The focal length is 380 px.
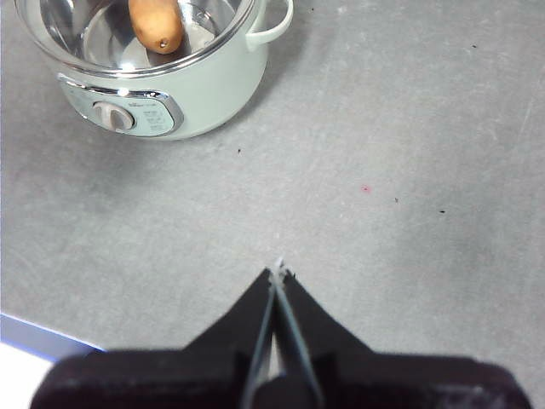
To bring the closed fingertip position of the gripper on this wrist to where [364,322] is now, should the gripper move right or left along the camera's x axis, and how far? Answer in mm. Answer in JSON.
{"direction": "right", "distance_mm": 90}

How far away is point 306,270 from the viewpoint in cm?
42.6

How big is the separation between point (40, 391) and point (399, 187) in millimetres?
443

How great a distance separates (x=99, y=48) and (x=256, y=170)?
23.8cm

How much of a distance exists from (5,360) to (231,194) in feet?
0.951

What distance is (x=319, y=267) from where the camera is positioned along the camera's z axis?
1.400 feet

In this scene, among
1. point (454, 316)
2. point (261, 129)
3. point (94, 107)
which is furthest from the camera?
point (261, 129)

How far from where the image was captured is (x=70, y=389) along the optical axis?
0.052m

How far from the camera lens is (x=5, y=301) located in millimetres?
411

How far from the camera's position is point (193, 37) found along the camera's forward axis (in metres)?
0.467

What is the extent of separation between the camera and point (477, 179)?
1.511 feet

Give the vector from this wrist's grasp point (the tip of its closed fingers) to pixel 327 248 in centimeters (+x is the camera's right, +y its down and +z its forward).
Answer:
(5.5, 2.5, 30.0)

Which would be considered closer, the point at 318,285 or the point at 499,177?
the point at 318,285

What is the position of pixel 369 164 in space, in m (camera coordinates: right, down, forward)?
(0.109, -0.047, 0.467)

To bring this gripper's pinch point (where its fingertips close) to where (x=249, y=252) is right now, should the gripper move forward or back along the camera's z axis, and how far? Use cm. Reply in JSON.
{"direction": "forward", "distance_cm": 29.8}

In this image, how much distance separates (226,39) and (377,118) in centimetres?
22.0

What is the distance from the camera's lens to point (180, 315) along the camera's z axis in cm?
40.9

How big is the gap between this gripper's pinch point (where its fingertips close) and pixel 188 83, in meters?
0.283

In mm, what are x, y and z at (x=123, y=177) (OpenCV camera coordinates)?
(-185, -31, 460)

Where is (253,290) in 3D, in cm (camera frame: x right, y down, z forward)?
(-0.7, 2.5, 10.9)

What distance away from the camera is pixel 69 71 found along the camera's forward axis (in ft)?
1.159

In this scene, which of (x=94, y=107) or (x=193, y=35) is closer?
(x=94, y=107)

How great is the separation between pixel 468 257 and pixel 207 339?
16.36 inches

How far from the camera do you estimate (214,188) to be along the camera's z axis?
0.456m

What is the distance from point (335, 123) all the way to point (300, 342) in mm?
427

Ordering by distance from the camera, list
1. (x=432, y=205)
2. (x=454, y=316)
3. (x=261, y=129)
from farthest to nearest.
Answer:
(x=261, y=129), (x=432, y=205), (x=454, y=316)

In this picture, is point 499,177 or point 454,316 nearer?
point 454,316
